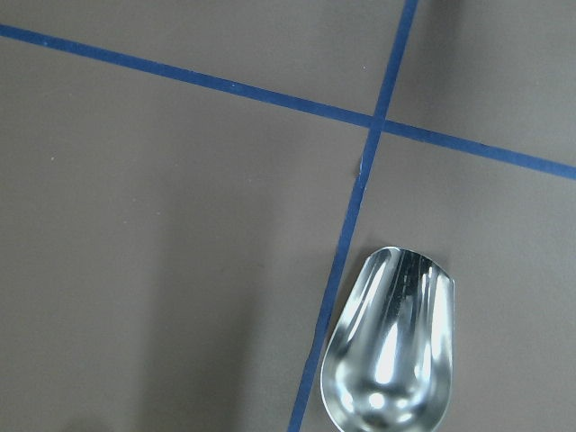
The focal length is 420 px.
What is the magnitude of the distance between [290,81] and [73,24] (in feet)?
0.621

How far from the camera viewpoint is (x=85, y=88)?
13.79 inches

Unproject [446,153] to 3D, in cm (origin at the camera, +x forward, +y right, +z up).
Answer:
(33.7, 12.8, 5.0)

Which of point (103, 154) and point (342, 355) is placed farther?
point (103, 154)

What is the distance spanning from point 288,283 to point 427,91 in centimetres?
19.4

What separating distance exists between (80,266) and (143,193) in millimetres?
84

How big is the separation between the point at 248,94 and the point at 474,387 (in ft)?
1.003

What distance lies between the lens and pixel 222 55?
34.3 centimetres

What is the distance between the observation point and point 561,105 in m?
0.331

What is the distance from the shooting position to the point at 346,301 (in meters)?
0.346

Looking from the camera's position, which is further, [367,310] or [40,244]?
[40,244]

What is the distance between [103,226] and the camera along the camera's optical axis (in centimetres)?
35.4

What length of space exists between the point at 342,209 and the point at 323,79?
0.107m

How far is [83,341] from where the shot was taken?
35.8cm

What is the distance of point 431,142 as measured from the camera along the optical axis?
337mm

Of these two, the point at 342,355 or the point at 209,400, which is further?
the point at 209,400

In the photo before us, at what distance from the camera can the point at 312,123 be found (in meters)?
0.342

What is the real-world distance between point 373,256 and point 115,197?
221mm

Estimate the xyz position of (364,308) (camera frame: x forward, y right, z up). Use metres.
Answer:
(0.332, 0.060, -0.075)

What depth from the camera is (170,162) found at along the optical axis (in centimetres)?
34.9

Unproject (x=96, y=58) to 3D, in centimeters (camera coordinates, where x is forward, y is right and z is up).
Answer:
(34.8, -16.1, 13.1)
